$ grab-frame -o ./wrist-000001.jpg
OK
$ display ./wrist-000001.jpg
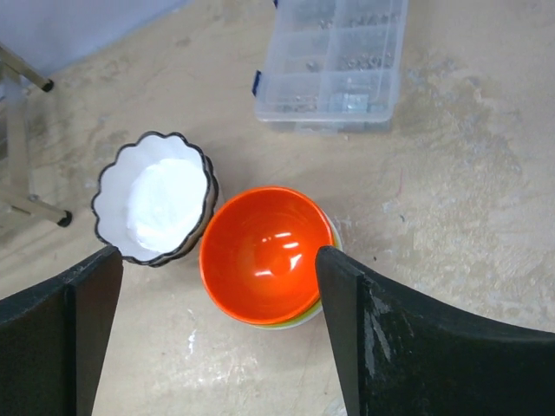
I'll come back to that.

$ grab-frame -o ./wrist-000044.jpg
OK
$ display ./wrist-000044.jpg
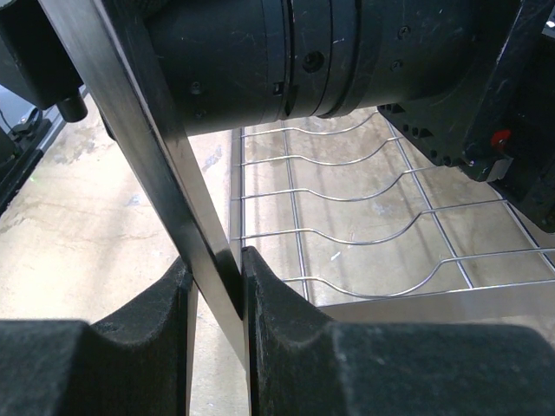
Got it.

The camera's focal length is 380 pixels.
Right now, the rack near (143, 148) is 77 millimetres from the gripper tips.
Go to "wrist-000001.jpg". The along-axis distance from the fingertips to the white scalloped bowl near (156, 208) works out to 186 millimetres.
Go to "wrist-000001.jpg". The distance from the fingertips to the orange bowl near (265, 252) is 189 millimetres.
